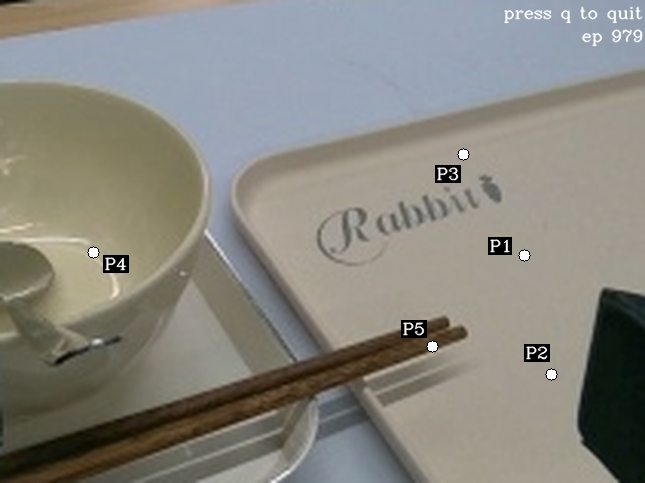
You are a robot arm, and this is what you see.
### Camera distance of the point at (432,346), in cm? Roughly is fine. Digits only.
23

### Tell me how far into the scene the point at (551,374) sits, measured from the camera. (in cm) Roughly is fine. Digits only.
25

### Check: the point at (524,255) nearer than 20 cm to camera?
no

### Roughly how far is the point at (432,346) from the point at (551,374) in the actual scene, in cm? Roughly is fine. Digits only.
5

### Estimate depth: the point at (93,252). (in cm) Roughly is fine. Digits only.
24

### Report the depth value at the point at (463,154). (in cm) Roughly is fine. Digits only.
34

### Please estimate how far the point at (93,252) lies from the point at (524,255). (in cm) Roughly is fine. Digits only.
18

